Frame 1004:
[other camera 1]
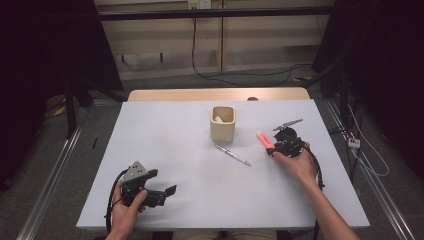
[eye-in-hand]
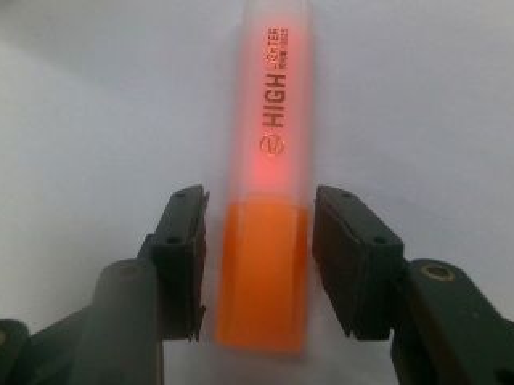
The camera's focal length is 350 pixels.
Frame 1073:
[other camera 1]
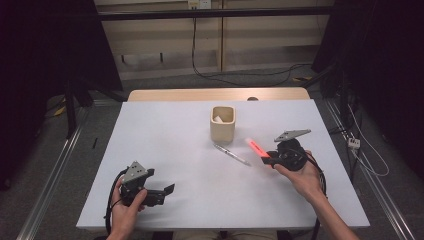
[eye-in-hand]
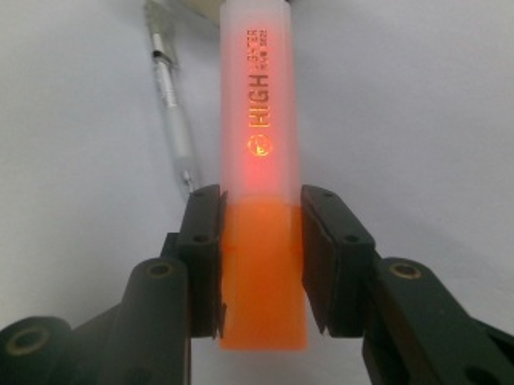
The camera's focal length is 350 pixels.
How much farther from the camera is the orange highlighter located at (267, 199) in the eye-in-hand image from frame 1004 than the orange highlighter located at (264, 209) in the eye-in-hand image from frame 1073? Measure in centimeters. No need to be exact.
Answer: 2
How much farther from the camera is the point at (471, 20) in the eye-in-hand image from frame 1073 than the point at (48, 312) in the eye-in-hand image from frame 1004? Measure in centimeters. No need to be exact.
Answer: 11
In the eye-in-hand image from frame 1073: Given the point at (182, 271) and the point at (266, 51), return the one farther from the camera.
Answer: point at (266, 51)
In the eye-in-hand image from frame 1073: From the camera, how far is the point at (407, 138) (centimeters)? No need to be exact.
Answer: 18
